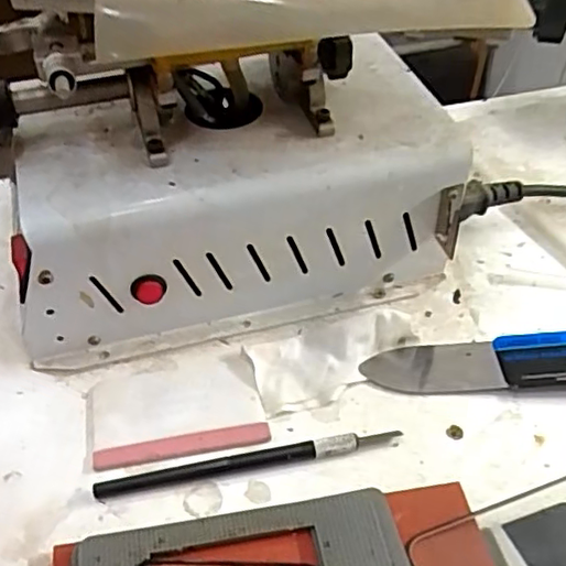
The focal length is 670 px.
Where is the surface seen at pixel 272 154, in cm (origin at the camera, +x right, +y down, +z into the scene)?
(-0.5, -5.9, 31.9)

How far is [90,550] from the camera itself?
254 mm

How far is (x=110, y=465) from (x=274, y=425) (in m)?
0.077

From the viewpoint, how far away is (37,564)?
0.260m

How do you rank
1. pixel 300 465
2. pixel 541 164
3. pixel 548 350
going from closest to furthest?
pixel 300 465
pixel 548 350
pixel 541 164

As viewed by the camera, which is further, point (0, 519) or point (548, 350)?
point (548, 350)

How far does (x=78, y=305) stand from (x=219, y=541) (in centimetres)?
13.2

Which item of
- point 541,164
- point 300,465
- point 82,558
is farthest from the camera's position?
point 541,164

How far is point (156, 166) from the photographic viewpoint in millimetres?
314

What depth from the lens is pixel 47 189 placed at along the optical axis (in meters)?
0.301

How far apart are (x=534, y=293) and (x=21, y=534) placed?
284 mm

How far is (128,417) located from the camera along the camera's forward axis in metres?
0.310

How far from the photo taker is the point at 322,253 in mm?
345

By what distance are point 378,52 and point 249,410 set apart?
0.210 metres

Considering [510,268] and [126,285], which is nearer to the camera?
[126,285]

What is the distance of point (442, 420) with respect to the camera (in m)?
0.314

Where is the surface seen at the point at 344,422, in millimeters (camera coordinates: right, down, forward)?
(28, 66, 312)

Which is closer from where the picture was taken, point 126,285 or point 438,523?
point 438,523

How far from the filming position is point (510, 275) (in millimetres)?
382

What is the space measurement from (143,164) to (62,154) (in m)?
0.041

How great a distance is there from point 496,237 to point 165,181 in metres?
0.204

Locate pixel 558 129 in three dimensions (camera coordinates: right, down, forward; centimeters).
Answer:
(18.6, -10.3, 47.8)

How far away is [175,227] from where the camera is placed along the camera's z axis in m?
0.305
